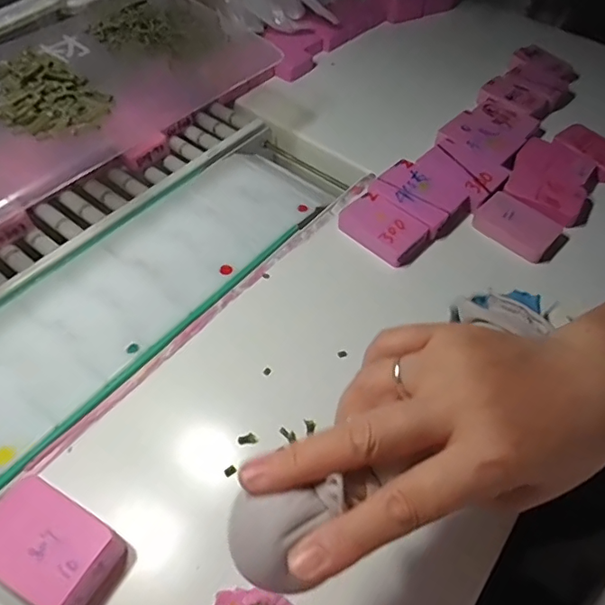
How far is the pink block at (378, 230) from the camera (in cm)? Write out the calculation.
Endpoints: (348, 205), (419, 253)
True size ≈ 7.6 cm
Size in pixels = √((419 - 348)² + (253 - 205)²) = 86 px
Focal length ≈ 510 px
Depth = focal length · true size / size in pixels = 510 · 7.6 / 86 = 45.1 cm
